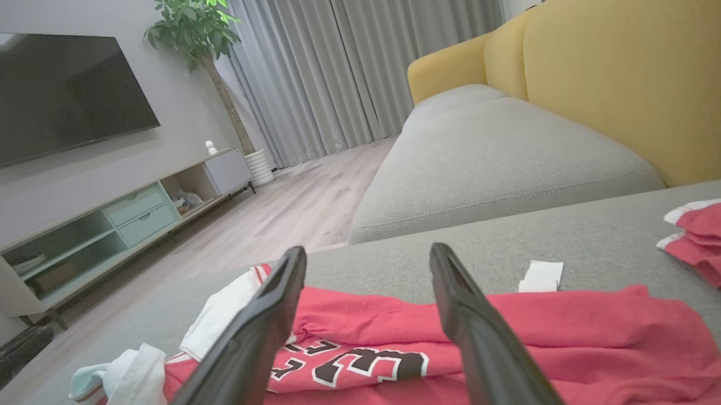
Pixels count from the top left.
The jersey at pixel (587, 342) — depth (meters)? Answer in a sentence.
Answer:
The z-distance from the camera to the jersey at pixel (587, 342) is 0.16 m.
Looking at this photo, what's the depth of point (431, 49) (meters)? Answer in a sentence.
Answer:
The range from the camera to point (431, 49) is 3.26 m.
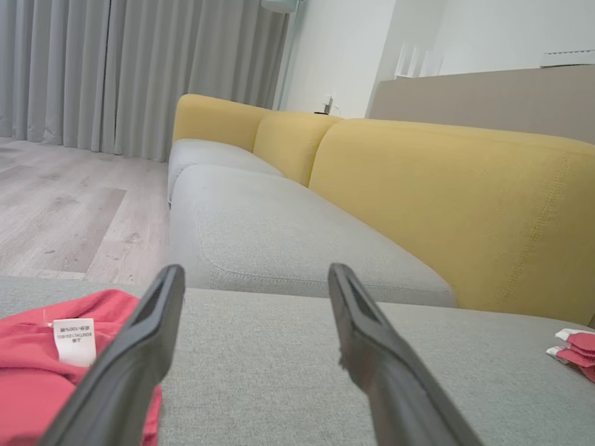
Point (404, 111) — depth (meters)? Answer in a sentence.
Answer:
The z-distance from the camera to point (404, 111) is 1.69 m.
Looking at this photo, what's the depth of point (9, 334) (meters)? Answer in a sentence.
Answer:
The range from the camera to point (9, 334) is 0.21 m.
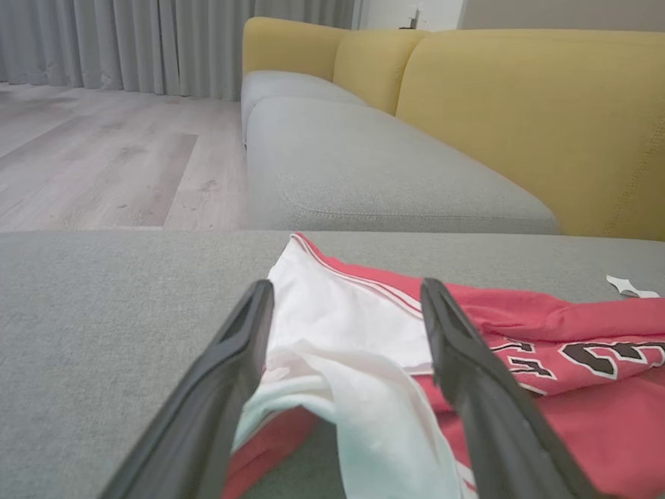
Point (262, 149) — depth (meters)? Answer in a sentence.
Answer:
The z-distance from the camera to point (262, 149) is 0.88 m.
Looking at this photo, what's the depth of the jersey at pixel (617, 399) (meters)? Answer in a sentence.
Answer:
The range from the camera to the jersey at pixel (617, 399) is 0.21 m.
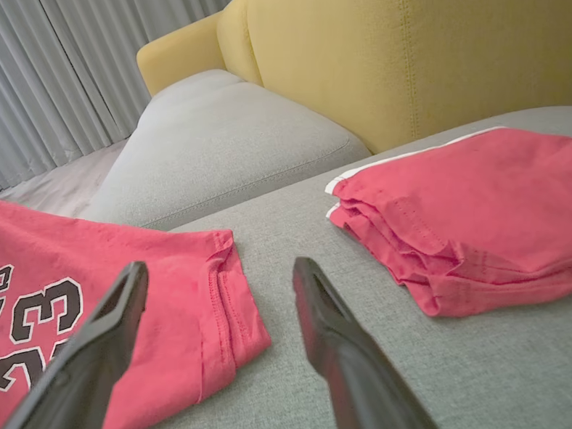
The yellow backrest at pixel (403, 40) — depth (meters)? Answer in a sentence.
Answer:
The z-distance from the camera to the yellow backrest at pixel (403, 40) is 0.53 m.
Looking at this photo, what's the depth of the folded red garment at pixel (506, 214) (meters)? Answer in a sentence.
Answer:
The range from the camera to the folded red garment at pixel (506, 214) is 0.23 m.
